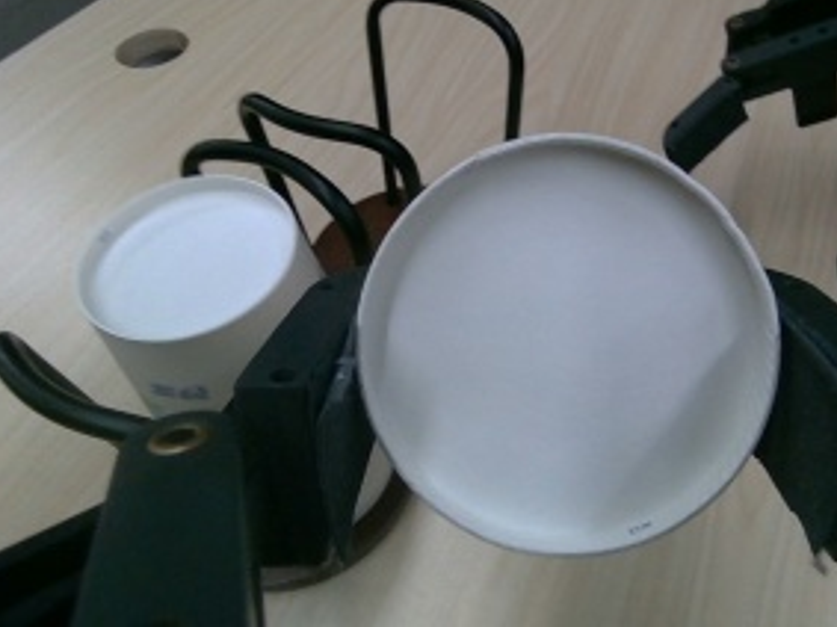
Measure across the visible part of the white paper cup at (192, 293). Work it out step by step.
Actual span ~ 5.1 cm
Endpoints: (111, 349), (296, 222)
Apparent span = sqrt((296 - 111)**2 + (349 - 222)**2) = 224 px
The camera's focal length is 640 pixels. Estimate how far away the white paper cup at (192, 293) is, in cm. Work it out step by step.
Distance from the camera = focal length * actual span / apparent span = 640 * 5.1 / 224 = 14.6 cm
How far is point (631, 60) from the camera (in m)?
0.44
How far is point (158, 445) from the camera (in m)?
0.07
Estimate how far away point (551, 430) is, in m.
0.09
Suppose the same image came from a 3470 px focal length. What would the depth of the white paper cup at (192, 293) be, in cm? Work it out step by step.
Distance from the camera = focal length * actual span / apparent span = 3470 * 5.1 / 224 = 79.0 cm
